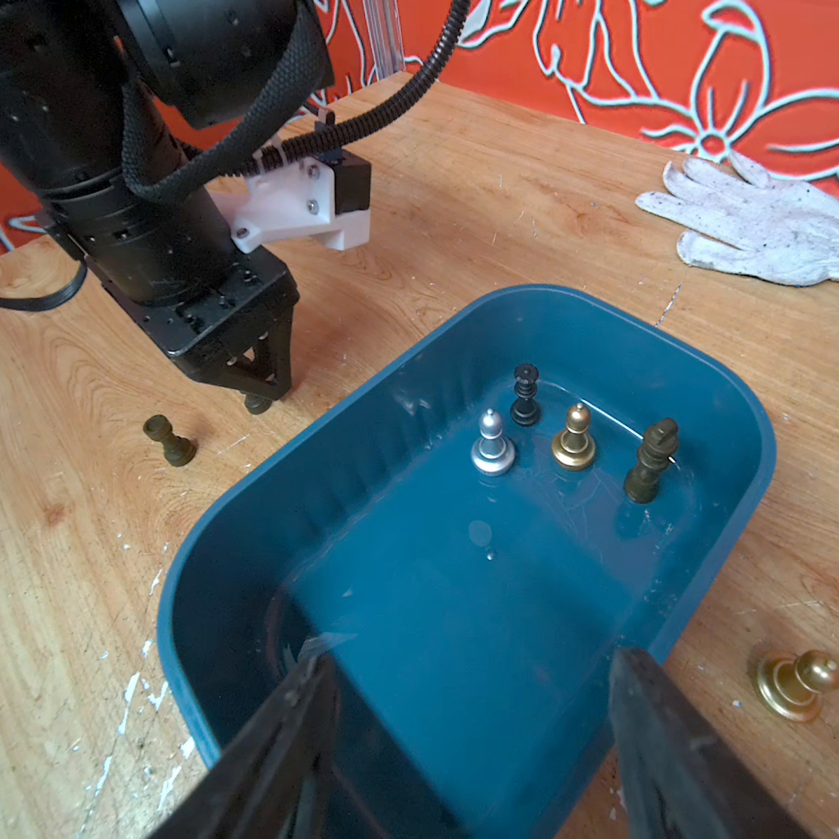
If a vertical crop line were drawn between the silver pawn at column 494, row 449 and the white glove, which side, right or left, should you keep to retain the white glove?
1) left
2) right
2
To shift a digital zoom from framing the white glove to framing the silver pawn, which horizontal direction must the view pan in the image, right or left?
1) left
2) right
1
